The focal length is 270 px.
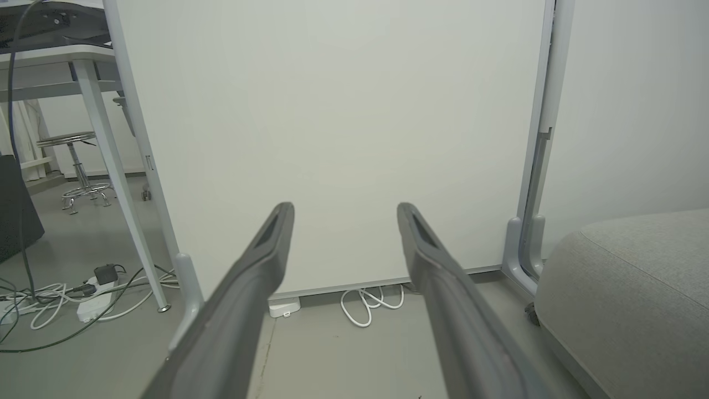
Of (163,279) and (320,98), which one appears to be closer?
(320,98)

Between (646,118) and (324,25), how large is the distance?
93.7 centimetres

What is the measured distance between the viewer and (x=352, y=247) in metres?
0.776

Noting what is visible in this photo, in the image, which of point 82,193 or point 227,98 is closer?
point 227,98

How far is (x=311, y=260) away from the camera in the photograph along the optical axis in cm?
77.3

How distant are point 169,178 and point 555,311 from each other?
3.031ft

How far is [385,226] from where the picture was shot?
76.7 cm

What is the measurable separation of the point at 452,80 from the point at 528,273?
2.138 ft

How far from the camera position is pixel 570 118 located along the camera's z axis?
0.724 metres

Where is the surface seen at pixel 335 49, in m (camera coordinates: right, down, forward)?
(-0.043, -0.317, 0.606)

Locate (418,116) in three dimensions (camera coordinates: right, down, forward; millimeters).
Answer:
(159, -186, 677)

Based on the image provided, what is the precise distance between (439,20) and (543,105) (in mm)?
365

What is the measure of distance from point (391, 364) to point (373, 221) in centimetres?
35.4

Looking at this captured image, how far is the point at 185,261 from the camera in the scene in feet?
2.376

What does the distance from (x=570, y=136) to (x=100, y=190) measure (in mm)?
3246

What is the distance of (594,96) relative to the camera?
70.8cm

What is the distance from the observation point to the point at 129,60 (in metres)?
0.566

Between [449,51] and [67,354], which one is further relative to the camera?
[67,354]

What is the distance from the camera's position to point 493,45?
2.102ft

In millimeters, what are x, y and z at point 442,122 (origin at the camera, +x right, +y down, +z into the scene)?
(222, -174, 688)

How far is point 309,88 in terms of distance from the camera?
62.7 cm

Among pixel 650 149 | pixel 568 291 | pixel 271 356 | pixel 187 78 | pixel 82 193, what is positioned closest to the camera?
pixel 568 291

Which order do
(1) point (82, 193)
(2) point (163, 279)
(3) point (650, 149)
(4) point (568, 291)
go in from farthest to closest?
(1) point (82, 193), (2) point (163, 279), (3) point (650, 149), (4) point (568, 291)
